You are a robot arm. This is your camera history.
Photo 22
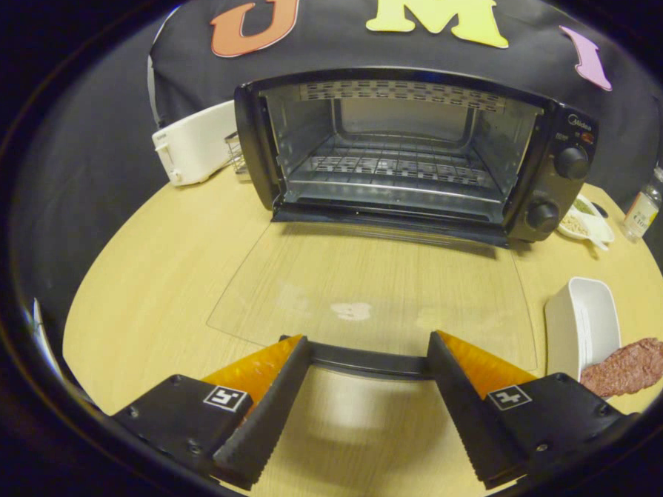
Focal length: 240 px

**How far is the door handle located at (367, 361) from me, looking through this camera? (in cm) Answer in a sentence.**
It's roughly 15.5 centimetres from the lens.

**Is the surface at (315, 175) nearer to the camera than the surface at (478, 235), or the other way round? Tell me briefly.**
Looks like the surface at (478, 235).

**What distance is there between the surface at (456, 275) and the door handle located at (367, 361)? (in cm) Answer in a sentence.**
It comes to 13.9 centimetres.

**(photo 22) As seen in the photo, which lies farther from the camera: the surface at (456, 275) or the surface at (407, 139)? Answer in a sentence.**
The surface at (407, 139) lies farther out.

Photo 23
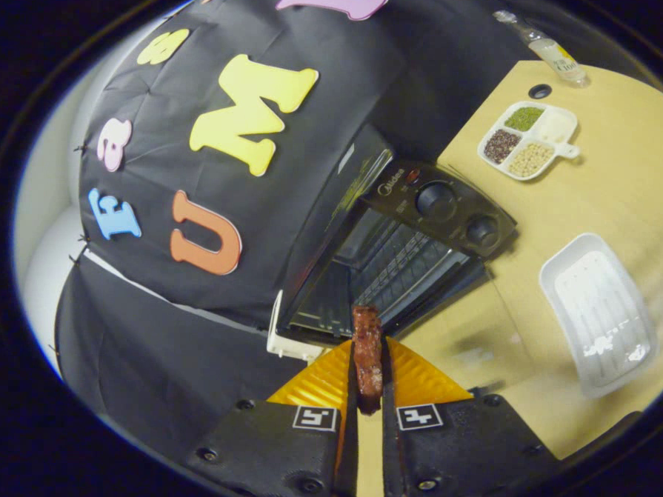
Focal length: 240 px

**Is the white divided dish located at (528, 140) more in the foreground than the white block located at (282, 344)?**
Yes

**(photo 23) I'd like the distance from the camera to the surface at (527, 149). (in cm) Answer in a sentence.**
It's about 22.9 centimetres away.

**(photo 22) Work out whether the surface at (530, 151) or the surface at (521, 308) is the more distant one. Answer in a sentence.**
The surface at (521, 308) is deeper.

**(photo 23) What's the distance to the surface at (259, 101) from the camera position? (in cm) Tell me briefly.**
49.8 centimetres, roughly.

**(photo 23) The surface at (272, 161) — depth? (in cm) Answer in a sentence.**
Its depth is about 60.5 centimetres.

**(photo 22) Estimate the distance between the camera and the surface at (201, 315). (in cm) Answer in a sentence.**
The depth is 21.7 centimetres.

